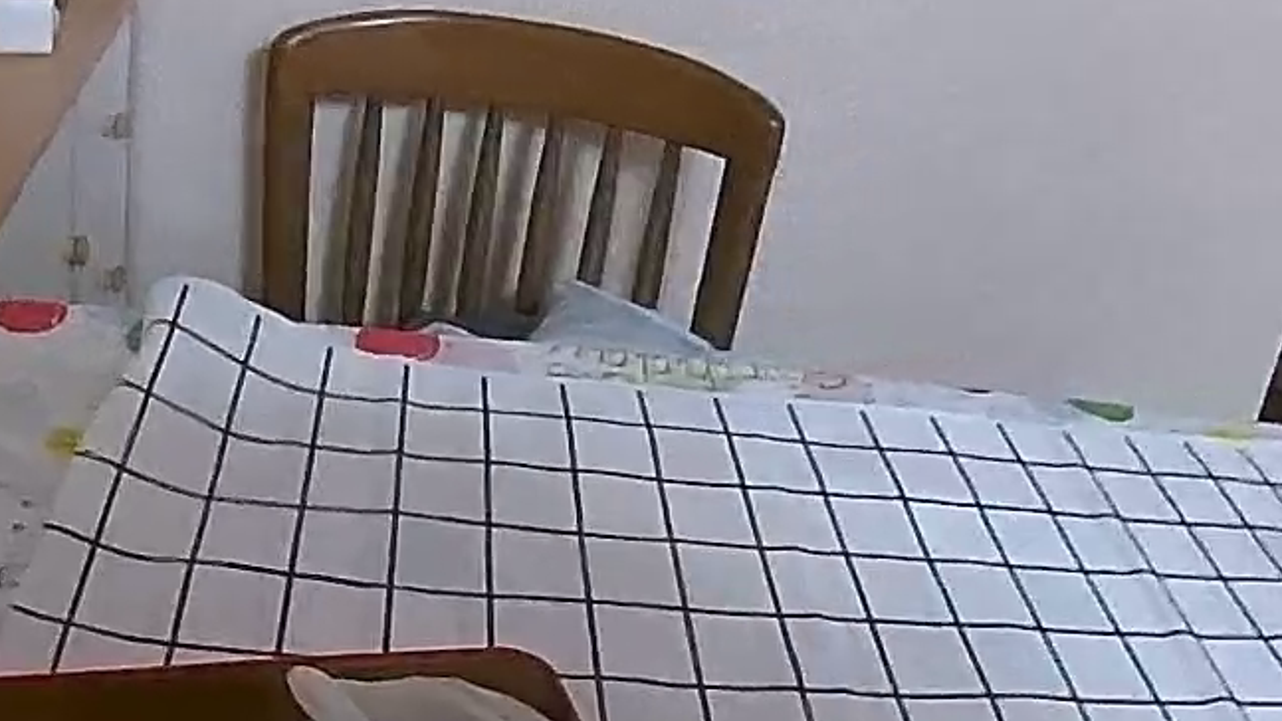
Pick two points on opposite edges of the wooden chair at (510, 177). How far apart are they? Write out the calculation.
Actual size: about 45.6 cm
Edges: (253, 157), (769, 198)
Size in pixels = sqrt((769 - 253)^2 + (198 - 157)^2) = 518 px
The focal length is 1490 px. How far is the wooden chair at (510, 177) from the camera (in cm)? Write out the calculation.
Depth = focal length * actual size / size in pixels = 1490 * 45.6 / 518 = 131.2 cm
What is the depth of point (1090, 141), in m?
1.457
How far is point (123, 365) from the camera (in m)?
0.680
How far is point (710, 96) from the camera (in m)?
1.232
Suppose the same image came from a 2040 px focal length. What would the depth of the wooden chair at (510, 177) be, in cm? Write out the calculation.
Depth = focal length * actual size / size in pixels = 2040 * 45.6 / 518 = 179.6 cm
